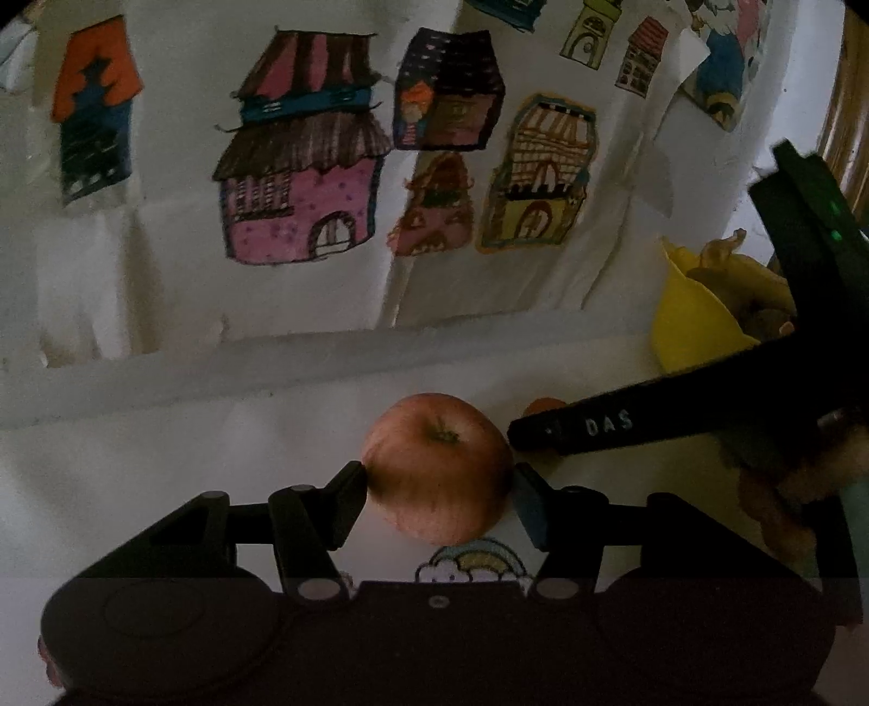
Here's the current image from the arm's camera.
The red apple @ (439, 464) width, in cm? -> For the red apple @ (439, 464), the width is 6.4 cm.
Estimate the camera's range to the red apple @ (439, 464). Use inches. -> From the viewpoint of this photo, the red apple @ (439, 464) is 6.0 in away.
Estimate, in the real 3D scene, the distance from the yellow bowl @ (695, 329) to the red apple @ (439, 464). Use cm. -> The distance of the yellow bowl @ (695, 329) from the red apple @ (439, 464) is about 24.0 cm.
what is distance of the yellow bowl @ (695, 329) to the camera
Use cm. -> In camera coordinates, the yellow bowl @ (695, 329) has a depth of 26.8 cm.
